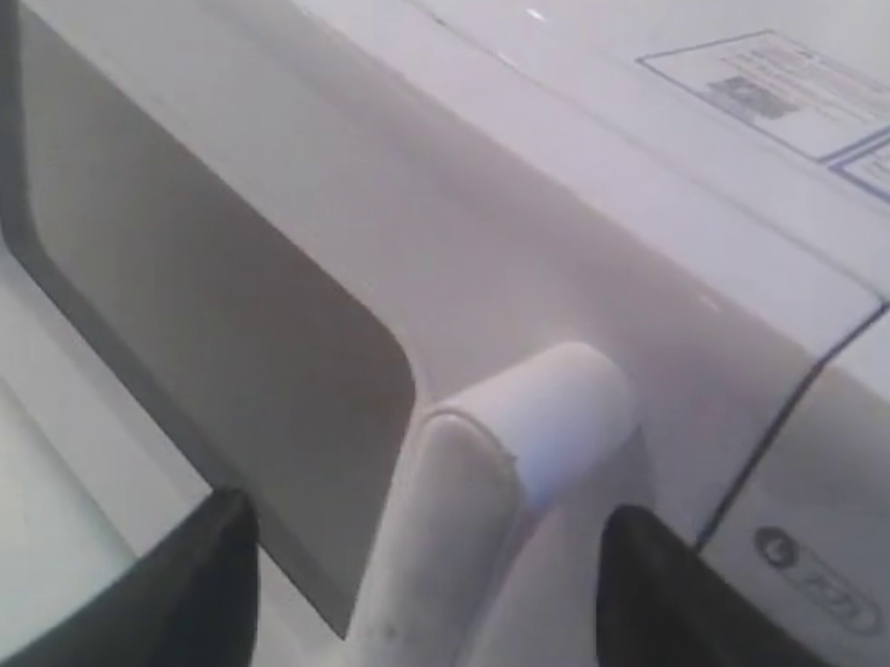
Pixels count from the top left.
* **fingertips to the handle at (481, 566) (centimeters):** 0.9
